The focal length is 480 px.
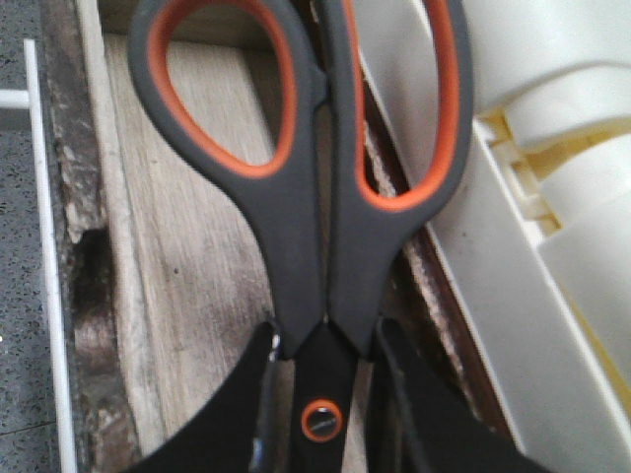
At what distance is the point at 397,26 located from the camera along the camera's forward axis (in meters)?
0.14

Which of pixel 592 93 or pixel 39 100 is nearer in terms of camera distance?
pixel 592 93

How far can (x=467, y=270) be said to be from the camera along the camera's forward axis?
0.13 metres

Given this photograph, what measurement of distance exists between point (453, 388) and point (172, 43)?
0.676 ft

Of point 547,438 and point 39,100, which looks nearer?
point 547,438

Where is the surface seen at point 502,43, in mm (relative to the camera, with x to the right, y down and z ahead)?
(44, -44, 118)

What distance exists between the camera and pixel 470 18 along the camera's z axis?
0.405ft

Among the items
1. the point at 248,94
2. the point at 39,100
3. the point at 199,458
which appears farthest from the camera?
the point at 248,94

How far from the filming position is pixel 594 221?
103 millimetres

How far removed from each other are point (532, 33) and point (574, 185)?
1.46 inches

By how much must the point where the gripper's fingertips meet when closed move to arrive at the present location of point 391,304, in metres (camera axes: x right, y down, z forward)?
(0.021, -0.009, 0.024)

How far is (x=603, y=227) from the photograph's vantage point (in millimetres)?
102

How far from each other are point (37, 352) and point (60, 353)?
177mm

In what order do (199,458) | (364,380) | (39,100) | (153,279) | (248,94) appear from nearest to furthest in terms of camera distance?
(199,458), (364,380), (39,100), (153,279), (248,94)

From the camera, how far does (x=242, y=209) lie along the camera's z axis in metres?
0.11

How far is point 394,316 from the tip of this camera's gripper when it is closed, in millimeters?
31

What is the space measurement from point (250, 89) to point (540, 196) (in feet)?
0.57

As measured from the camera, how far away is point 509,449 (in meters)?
0.07

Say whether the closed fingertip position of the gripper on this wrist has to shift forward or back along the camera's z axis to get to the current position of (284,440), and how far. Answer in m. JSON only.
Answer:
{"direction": "back", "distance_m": 0.017}

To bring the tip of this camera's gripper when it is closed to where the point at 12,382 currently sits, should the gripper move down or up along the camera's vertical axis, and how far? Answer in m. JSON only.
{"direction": "down", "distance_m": 0.050}

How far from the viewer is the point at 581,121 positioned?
0.368 ft

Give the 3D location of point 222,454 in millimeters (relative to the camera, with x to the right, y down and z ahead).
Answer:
(-13, 31, 65)

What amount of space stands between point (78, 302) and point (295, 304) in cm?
5.7

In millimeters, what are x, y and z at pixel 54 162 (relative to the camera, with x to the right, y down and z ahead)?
(-68, -17, 125)

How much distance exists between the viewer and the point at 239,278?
19.5 centimetres

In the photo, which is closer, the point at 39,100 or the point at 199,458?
the point at 199,458

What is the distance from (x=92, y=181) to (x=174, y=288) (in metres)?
0.07
